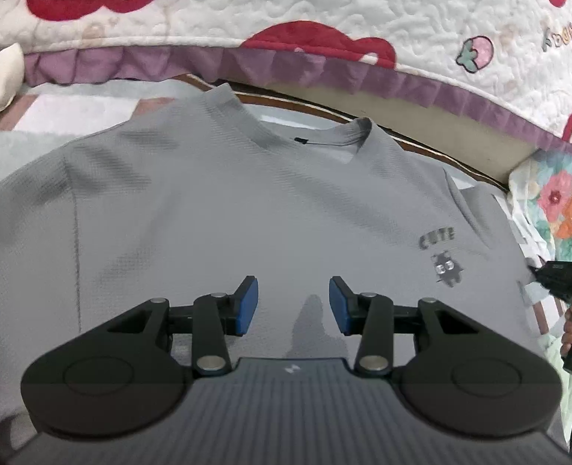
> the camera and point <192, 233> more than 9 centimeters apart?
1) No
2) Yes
2
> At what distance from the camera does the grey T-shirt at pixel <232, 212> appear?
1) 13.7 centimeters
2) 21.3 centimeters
2
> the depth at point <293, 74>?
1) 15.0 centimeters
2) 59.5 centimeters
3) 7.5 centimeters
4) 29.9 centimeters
4
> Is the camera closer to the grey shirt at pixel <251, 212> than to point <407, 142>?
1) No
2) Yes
2
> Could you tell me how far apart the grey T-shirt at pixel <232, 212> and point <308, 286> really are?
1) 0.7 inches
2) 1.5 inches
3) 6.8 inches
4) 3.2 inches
4
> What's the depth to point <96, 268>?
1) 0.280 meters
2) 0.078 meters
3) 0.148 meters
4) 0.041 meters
3
